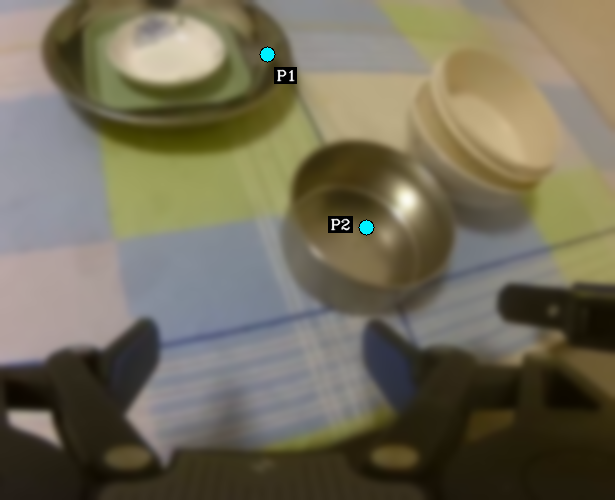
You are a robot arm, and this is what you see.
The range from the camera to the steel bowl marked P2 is 33cm.
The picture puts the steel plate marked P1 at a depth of 37cm.
